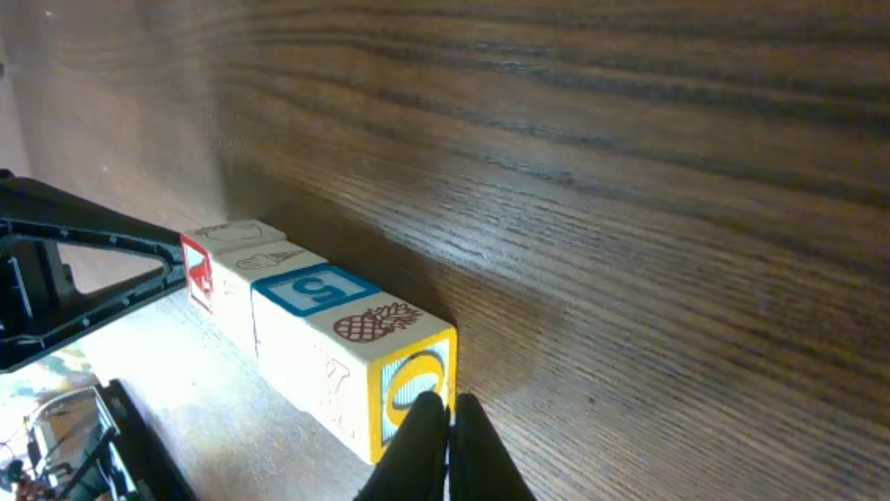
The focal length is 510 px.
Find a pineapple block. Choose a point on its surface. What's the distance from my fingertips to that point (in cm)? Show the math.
Where the fingertips would meet: pixel (443, 417), depth ≈ 9.5 cm
Pineapple block: pixel (356, 350), depth ≈ 12.4 cm
Ahead = object depth − fingertip depth = 12.4 − 9.5 = 2.9 cm
Right of the fingertips ≈ -2.1 cm
Down from the fingertips ≈ -0.6 cm
Distance = √(ahead² + right² + down²) = √(2.9² + (-2.1)² + (-0.6)²) = 3.6 cm
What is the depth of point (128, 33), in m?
0.300
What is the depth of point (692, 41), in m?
0.084
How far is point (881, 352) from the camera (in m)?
0.073
